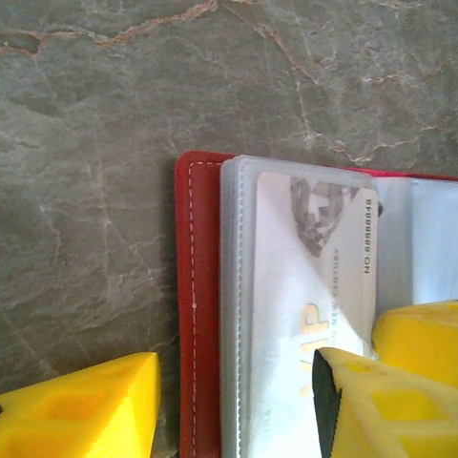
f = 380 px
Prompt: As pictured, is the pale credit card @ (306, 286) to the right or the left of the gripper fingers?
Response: Right

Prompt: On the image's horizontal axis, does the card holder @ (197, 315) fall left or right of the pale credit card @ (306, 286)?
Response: Left

